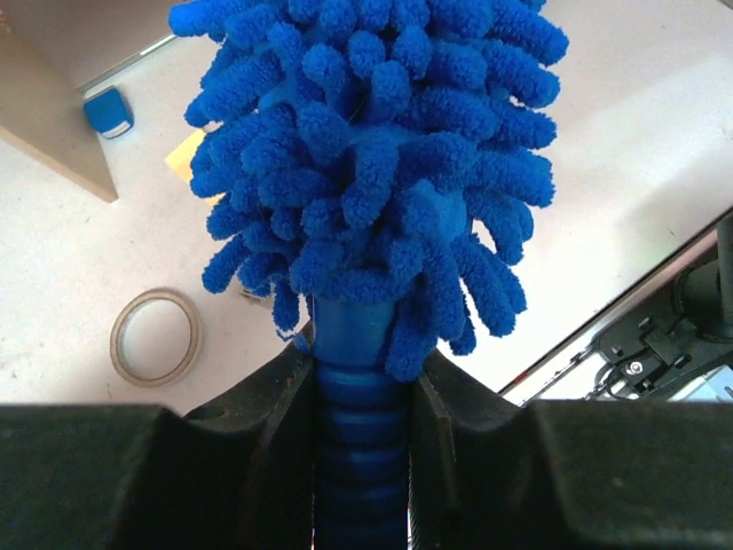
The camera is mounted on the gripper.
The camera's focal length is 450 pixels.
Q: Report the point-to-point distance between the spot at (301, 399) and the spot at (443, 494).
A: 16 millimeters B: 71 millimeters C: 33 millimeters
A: C
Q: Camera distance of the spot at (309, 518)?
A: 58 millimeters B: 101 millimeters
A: B
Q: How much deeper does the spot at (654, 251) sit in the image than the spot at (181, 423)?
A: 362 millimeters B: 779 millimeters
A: A
